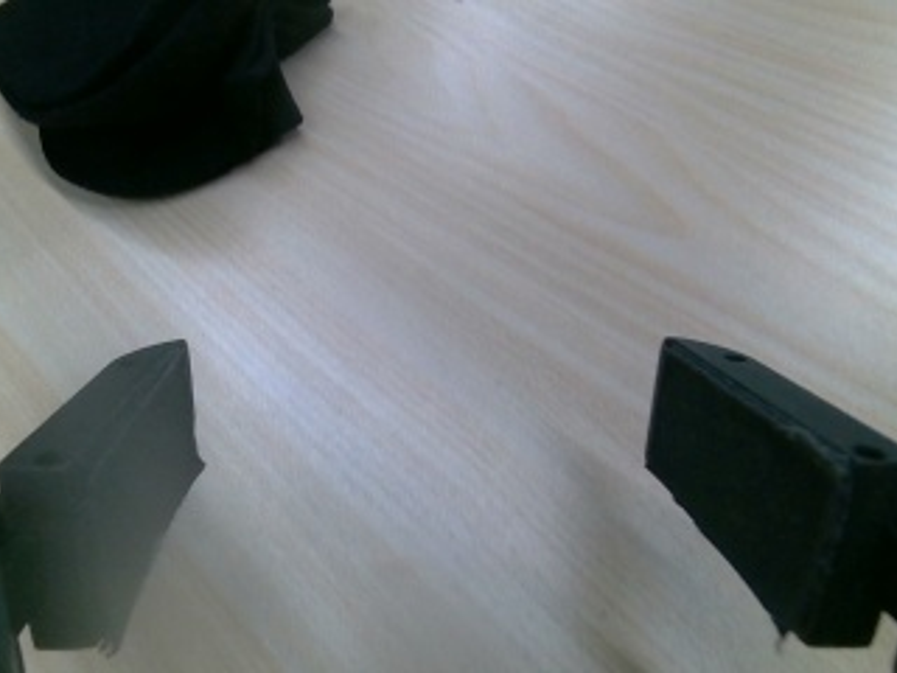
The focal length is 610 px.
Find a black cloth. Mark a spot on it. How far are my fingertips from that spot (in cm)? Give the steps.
Where the fingertips would meet: pixel (417, 371), depth ≈ 11.2 cm
Black cloth: pixel (147, 85), depth ≈ 14.1 cm
Ahead = object depth - fingertip depth = 14.1 - 11.2 = 2.9 cm
Right of the fingertips ≈ -6.1 cm
Down from the fingertips ≈ -6.5 cm
Total distance = sqrt(ahead^2 + right^2 + down^2) = sqrt(2.9^2 + (-6.1)^2 + (-6.5)^2) = 9.4 cm
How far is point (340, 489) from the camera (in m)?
0.12
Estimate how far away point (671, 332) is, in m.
0.13
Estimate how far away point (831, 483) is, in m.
0.06
